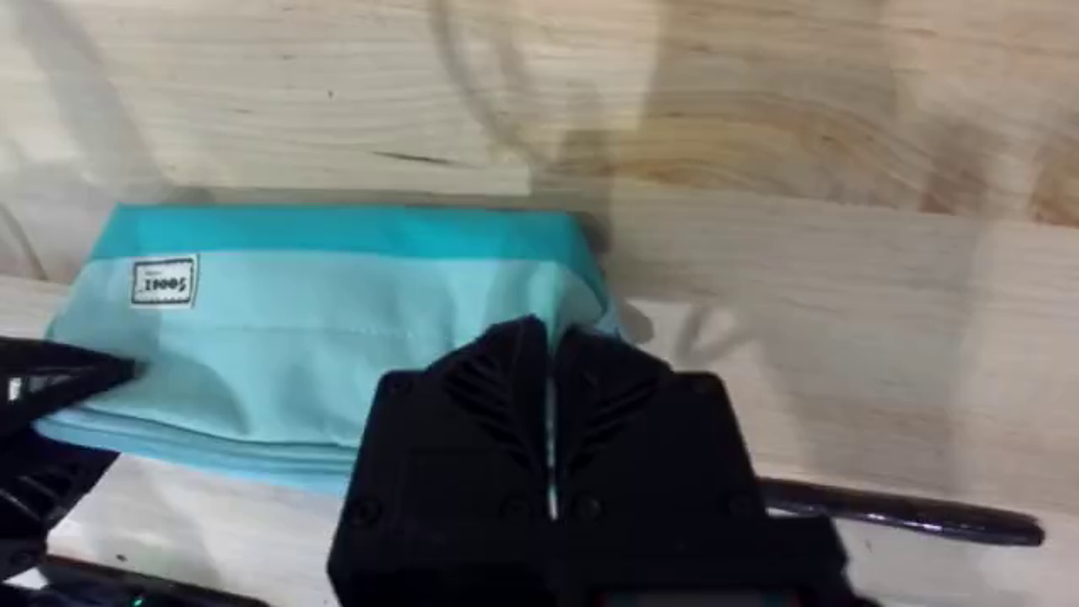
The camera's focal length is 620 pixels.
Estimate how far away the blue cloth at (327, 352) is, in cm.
23.4
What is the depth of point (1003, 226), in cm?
21.1
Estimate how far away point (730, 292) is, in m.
0.25
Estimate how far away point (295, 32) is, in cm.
22.0
